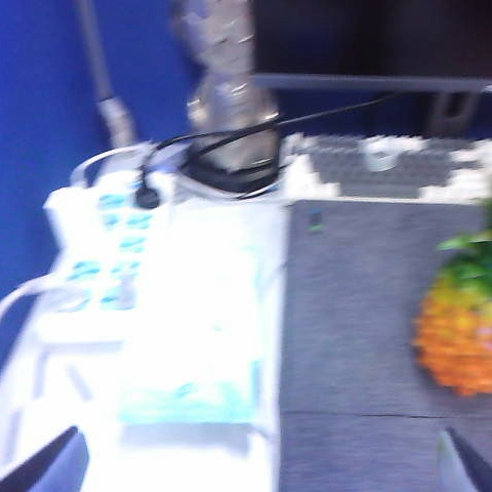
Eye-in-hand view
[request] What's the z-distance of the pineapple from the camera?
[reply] 379 millimetres.
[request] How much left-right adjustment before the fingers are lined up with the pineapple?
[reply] About 147 millimetres to the right, I think.
